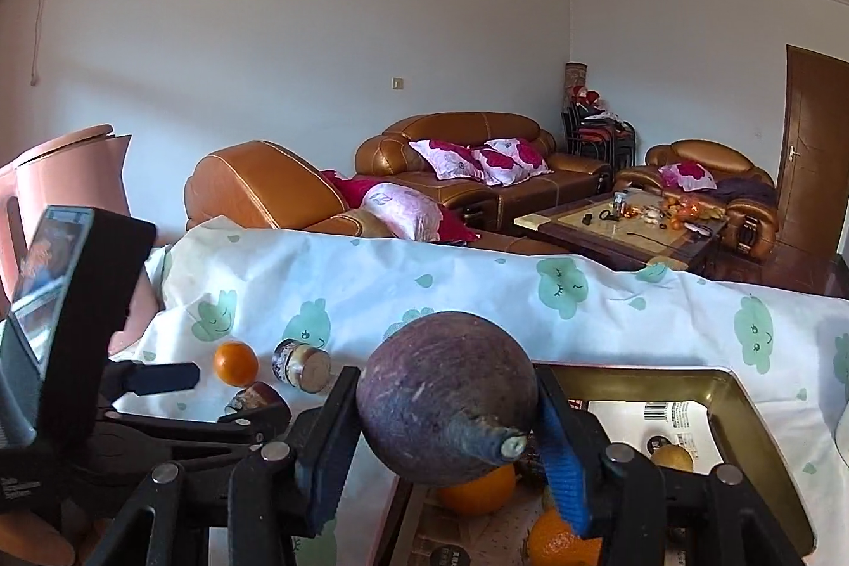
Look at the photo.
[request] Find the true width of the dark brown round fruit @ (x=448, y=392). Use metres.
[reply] 0.049
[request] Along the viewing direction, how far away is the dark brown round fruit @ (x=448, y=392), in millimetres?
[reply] 91
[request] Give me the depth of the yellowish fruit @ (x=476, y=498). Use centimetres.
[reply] 16.3
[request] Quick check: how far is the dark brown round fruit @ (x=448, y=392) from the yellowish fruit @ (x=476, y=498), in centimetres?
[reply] 10.7
